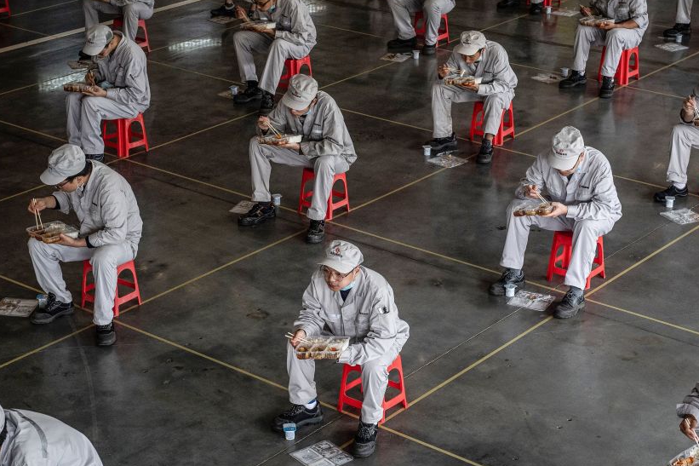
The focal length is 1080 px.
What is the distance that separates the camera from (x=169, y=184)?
1145cm

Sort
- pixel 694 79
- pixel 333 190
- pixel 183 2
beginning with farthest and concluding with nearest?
1. pixel 183 2
2. pixel 694 79
3. pixel 333 190

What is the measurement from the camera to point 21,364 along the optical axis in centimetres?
829

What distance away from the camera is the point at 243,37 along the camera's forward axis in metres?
13.7

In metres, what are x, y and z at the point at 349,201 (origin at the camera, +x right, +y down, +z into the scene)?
(0.00, -0.32, 11.00)

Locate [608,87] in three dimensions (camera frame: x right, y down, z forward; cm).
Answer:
(320, -180, 1356)

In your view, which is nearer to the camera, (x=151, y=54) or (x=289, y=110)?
(x=289, y=110)

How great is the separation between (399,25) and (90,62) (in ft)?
16.0

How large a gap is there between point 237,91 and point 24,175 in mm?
3169

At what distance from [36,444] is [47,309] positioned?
135 inches

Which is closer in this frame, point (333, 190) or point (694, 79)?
point (333, 190)

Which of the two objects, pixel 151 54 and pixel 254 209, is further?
pixel 151 54

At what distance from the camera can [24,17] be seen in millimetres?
17045

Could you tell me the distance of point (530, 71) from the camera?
571 inches

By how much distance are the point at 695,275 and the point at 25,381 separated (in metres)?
5.67

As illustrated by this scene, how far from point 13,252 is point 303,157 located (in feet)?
9.40

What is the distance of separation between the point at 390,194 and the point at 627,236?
2.42m

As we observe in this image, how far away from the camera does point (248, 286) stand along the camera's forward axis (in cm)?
941

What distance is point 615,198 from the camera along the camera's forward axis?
883cm

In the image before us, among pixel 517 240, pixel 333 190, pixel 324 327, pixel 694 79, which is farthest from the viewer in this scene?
pixel 694 79

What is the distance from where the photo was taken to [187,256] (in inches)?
392

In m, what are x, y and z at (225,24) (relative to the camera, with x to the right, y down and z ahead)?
(-1.91, -3.20, 16.66)

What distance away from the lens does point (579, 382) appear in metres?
7.97
